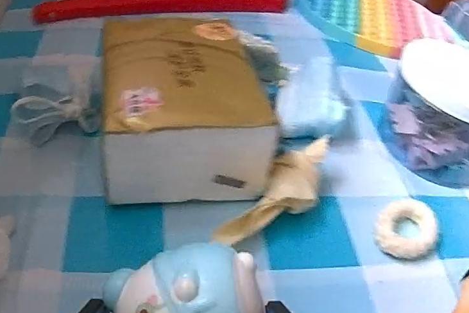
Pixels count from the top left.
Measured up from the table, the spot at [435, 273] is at 0 centimetres.
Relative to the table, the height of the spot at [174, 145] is 5 centimetres.
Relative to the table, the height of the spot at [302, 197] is 2 centimetres.
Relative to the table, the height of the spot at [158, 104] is 6 centimetres.
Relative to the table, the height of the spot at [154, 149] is 4 centimetres.
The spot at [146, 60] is 6 centimetres above the table.
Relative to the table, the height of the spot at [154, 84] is 6 centimetres.
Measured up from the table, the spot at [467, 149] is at 3 centimetres.
